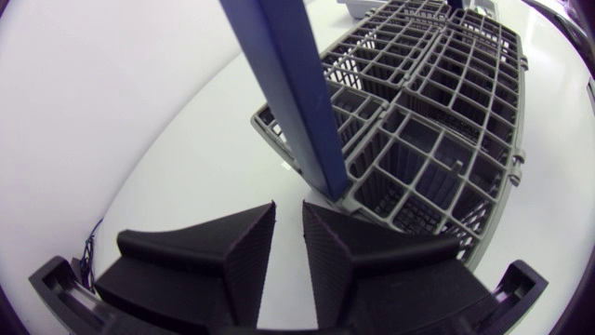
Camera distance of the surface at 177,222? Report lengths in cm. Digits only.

28.2

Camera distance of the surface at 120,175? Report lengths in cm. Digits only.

43.4

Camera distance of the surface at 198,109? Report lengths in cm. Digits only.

44.2

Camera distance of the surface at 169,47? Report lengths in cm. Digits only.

40.3

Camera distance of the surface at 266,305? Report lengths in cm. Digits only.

17.2

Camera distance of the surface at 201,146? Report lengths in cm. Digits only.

35.8

